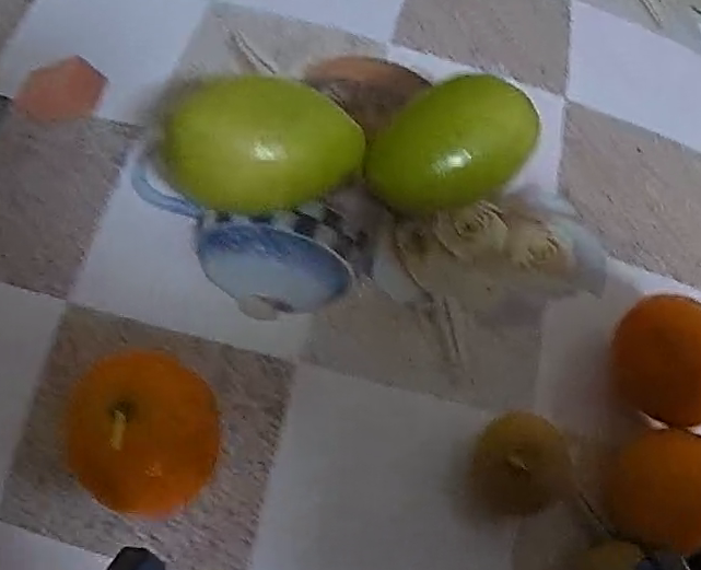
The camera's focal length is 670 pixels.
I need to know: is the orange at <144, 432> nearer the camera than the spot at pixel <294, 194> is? yes
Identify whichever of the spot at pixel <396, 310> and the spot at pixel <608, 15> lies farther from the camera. the spot at pixel <608, 15>
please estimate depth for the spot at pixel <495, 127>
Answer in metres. about 0.178 metres
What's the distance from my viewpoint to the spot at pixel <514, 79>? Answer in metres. about 0.227 metres
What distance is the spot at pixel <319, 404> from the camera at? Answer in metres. about 0.169 metres
